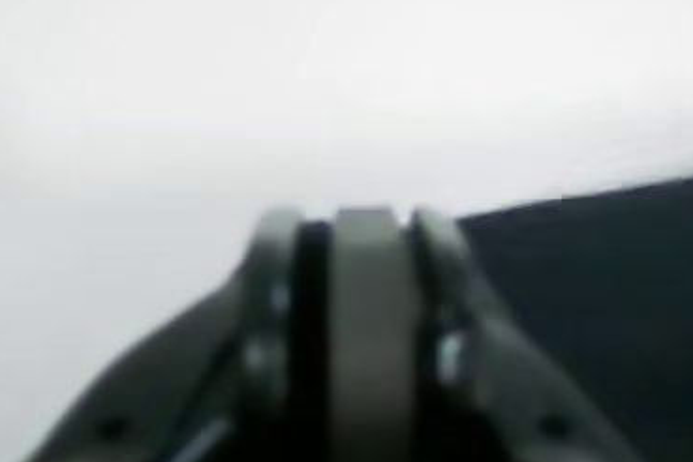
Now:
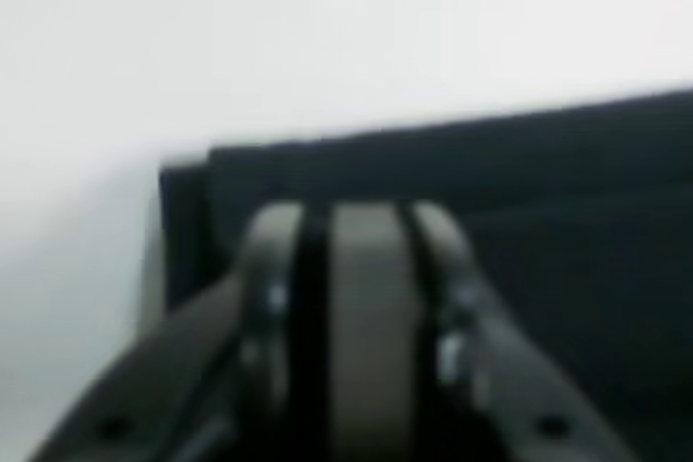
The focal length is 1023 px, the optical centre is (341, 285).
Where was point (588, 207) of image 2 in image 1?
moved
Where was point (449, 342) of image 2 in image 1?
on the gripper
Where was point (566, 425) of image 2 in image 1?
on the gripper
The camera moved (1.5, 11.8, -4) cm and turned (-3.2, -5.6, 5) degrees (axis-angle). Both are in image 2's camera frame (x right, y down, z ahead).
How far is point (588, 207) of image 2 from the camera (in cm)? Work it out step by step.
Match in image 1: it moved, so can't triangulate
Depth by eye ≈ 17.2 cm
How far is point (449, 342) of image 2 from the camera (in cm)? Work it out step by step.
Match in image 1: it moves with the camera, so can't triangulate
Depth by eye ≈ 9.7 cm
